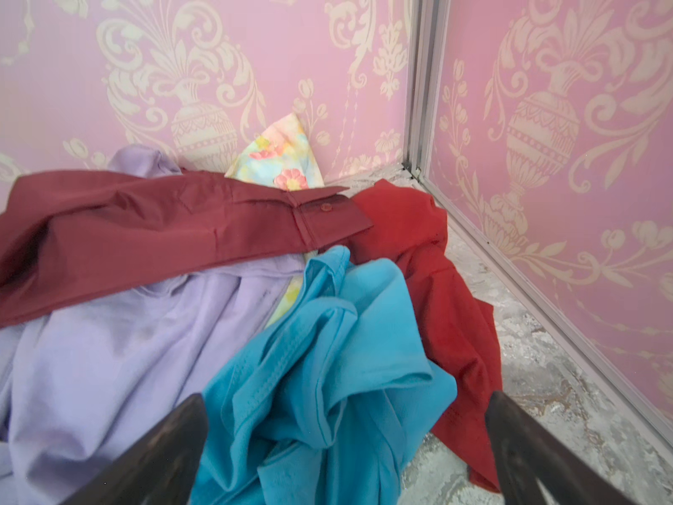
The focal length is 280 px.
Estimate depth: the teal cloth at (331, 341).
Approx. 15.3 centimetres.
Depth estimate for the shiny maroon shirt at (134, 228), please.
Approx. 22.0 centimetres.
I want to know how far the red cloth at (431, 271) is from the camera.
Approx. 24.6 centimetres.
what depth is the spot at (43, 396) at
Approx. 19.6 centimetres.
